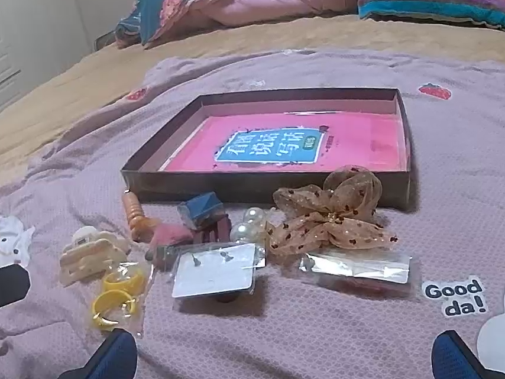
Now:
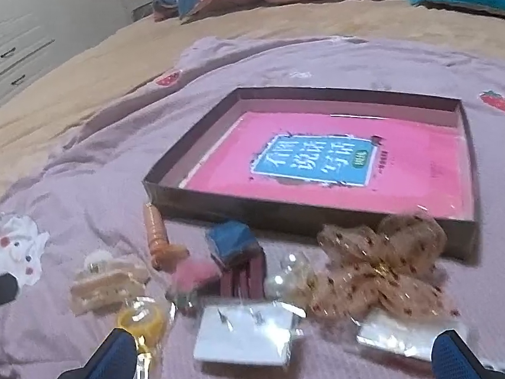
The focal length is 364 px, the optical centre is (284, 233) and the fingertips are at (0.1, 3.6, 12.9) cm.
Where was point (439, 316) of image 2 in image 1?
[380, 242]
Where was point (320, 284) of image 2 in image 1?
[278, 231]
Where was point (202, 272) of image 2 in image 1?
[176, 232]
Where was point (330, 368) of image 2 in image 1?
[291, 297]
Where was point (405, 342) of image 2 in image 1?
[353, 267]
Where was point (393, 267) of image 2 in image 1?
[338, 214]
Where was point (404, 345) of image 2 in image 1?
[353, 270]
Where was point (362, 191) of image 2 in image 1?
[312, 167]
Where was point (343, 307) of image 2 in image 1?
[297, 244]
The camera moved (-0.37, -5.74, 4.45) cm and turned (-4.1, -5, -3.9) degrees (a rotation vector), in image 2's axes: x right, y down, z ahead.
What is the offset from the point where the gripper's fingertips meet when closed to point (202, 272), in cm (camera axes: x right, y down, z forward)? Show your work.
Match in image 1: (176, 232)
Lens distortion: small
With the camera's turn undone = (176, 232) rotated by (4.1, 5, 3.9) degrees = (211, 200)
Parallax in y = 200 - 272 = -72 px
Pixels from centre = 200 - 233 = -33 px
Depth = (focal length * move down - pixels from centre * move ahead) / parallax = (364 * (-5.74) - (-33) * 4.45) / (-72) = (-2089.36 - (-146.85)) / (-72) = -1942.51 / (-72) = 27.0 cm
Right of the camera: about -6.2 cm
Down from the camera: about 3.0 cm
From the fingertips = (right, down, depth) - fingertips = (-6.2, 3.0, 27.0) - (0.1, 3.6, 12.9) = (-6.3, -0.6, 14.1) cm
Between the fingers? no
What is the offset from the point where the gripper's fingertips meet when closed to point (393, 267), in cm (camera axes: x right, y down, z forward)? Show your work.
Match in image 1: (338, 214)
Lens distortion: small
With the camera's turn undone = (338, 214) rotated by (4.1, 5, 3.9) degrees = (373, 192)
Parallax in y = 192 - 267 = -75 px
Pixels from centre = 192 - 233 = -41 px
Depth = (focal length * move down - pixels from centre * move ahead) / parallax = (364 * (-5.74) - (-41) * 4.45) / (-75) = (-2089.36 - (-182.45)) / (-75) = -1906.91 / (-75) = 25.4 cm
Right of the camera: about 7.8 cm
Down from the camera: about 2.5 cm
From the fingertips = (right, down, depth) - fingertips = (7.8, 2.5, 25.4) - (0.1, 3.6, 12.9) = (7.7, -1.1, 12.5) cm
Between the fingers? no
